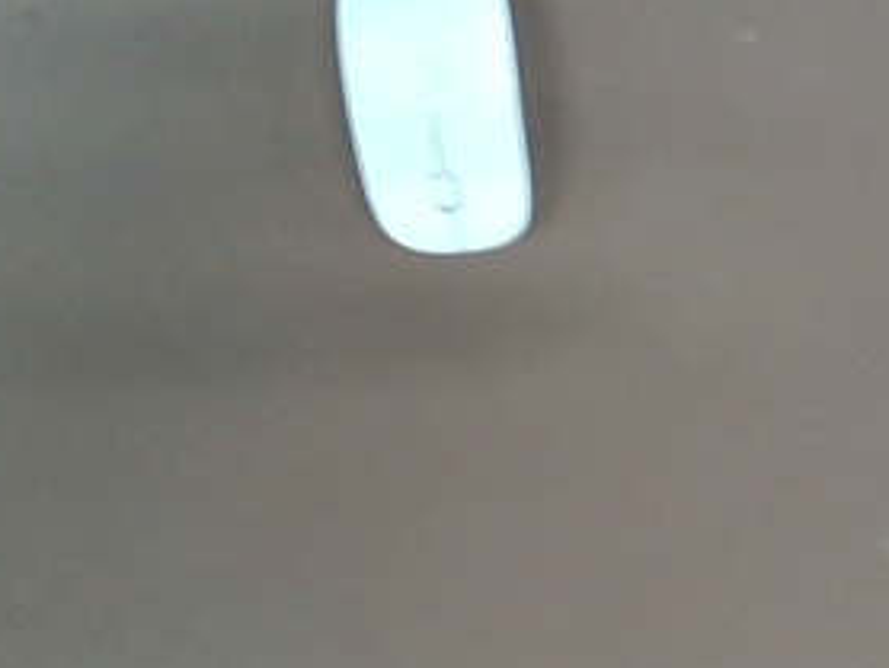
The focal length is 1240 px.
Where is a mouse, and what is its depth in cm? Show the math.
Pixel: (423, 14)
Endpoints: (347, 103), (515, 83)
Size in pixels = √((515 - 347)² + (103 - 83)²) = 169 px
Real size ≈ 5.9 cm
Distance from the camera = focal length × real size / size in pixels = 1240 × 5.9 / 169 = 43.3 cm
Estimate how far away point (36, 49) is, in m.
0.439
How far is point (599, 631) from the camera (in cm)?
52.3
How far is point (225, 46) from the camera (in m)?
0.437
